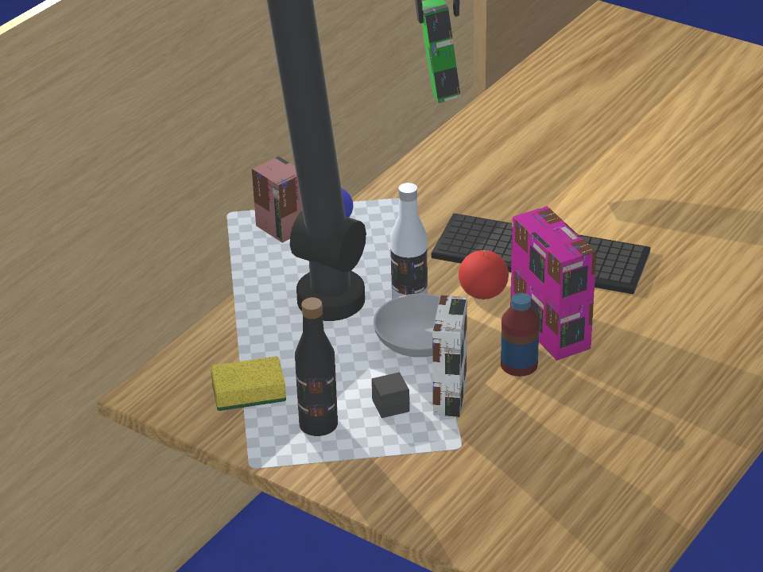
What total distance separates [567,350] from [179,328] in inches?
37.63

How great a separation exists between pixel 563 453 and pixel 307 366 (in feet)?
1.34

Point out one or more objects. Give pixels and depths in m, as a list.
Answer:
- box (449,355): 2.720 m

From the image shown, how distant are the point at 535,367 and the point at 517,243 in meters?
0.20

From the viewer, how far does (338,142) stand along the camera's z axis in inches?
150.62

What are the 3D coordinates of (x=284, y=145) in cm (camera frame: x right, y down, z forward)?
(-19.6, -28.4, 365.4)

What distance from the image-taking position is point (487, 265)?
9.805 feet

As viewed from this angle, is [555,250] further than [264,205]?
No

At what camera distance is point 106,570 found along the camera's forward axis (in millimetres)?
3613

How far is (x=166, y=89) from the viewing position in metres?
3.27

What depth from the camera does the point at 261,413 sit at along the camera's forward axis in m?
2.81

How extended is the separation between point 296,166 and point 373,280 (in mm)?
329

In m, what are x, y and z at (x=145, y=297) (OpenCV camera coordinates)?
(-0.448, 0.022, 3.419)

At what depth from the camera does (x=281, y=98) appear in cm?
358.9

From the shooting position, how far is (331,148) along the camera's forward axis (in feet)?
9.22

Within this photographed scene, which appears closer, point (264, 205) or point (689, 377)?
point (689, 377)

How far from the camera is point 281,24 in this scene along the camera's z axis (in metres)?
2.63

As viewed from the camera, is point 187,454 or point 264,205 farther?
point 264,205
